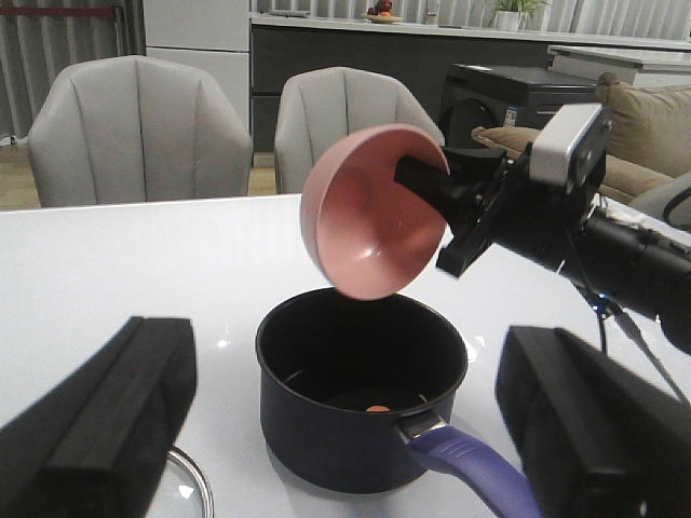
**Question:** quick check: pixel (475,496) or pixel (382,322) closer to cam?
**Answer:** Closer: pixel (475,496)

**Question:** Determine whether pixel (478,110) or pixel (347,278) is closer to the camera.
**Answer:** It's pixel (347,278).

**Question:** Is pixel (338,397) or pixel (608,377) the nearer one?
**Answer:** Closer: pixel (608,377)

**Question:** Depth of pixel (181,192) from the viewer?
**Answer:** I'd say 132.4 centimeters.

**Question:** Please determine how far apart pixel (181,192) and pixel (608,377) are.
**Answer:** Approximately 132.8 centimeters.

